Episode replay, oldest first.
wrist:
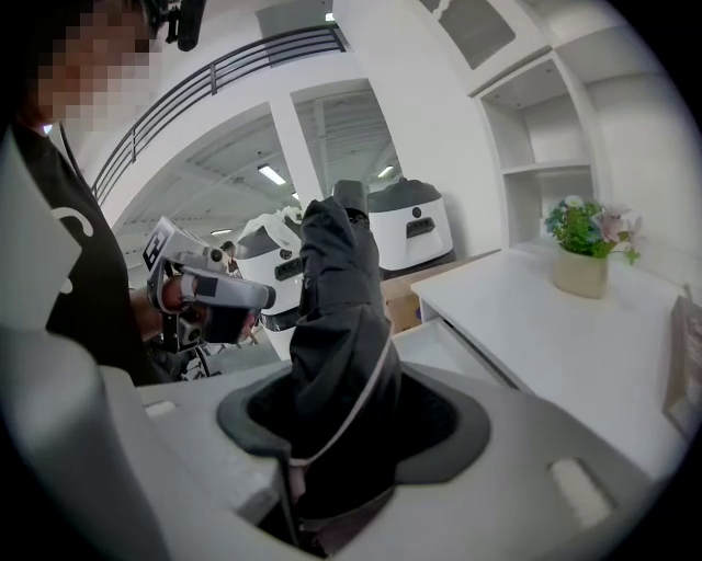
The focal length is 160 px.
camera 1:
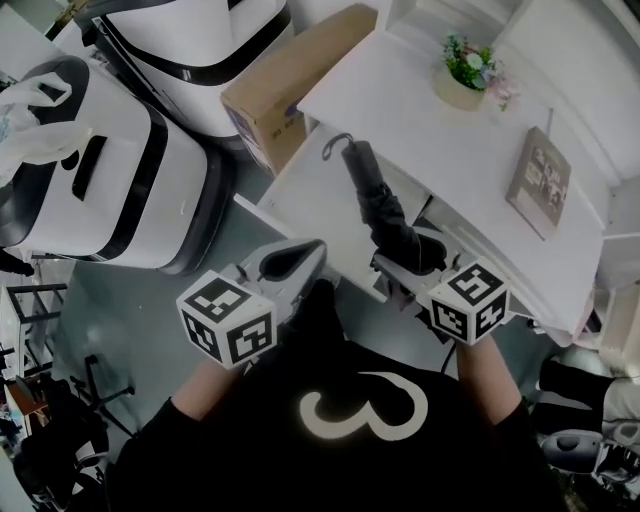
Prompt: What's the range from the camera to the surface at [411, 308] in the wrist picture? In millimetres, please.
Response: 576 millimeters.

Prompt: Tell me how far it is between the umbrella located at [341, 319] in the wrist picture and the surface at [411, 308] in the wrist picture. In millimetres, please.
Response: 545 millimeters.

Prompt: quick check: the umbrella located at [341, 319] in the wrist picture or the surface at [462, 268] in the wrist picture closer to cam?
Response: The umbrella located at [341, 319] in the wrist picture.

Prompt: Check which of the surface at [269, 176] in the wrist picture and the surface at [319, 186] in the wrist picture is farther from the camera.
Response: The surface at [269, 176] in the wrist picture.

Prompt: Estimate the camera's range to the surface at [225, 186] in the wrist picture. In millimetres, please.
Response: 2520 millimeters.

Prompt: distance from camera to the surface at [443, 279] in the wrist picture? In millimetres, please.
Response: 410 millimeters.

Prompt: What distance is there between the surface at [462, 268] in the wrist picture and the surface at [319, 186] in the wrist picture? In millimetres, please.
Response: 1318 millimeters.

